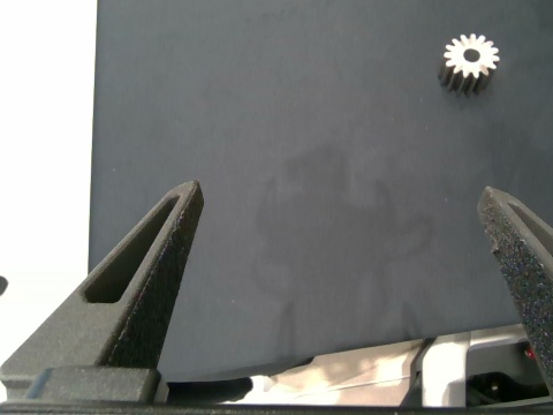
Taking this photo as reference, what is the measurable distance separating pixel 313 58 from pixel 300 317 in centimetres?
27.3

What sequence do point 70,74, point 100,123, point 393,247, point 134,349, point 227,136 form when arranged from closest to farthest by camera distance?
point 134,349, point 393,247, point 227,136, point 100,123, point 70,74

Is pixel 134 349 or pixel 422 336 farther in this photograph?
pixel 422 336

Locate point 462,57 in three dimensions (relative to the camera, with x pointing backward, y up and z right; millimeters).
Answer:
(-340, 144, 178)

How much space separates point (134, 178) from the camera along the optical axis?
400 millimetres

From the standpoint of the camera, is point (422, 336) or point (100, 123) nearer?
point (422, 336)

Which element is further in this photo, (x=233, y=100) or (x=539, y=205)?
(x=233, y=100)

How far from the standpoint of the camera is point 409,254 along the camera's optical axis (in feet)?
1.071

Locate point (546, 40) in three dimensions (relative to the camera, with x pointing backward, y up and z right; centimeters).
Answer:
(-36.2, 17.4, 28.1)

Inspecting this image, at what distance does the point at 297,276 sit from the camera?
34.0cm

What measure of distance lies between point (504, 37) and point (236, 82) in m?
0.290

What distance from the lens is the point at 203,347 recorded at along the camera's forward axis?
13.28 inches

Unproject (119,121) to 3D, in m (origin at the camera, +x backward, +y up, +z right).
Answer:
(-0.425, 0.094, -0.171)

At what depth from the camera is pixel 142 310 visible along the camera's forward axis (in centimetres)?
8.2

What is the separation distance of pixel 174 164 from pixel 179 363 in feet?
0.633

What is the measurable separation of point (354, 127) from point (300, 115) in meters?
0.058

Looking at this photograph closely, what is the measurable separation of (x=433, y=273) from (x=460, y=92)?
0.614ft

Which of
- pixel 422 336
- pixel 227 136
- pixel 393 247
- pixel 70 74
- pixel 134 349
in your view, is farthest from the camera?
pixel 70 74

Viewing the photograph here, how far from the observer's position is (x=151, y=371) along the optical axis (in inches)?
2.57

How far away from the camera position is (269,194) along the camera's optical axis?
36.9cm

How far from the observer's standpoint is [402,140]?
36.0 centimetres

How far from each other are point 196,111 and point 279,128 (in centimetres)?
9.5

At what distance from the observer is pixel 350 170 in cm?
36.0
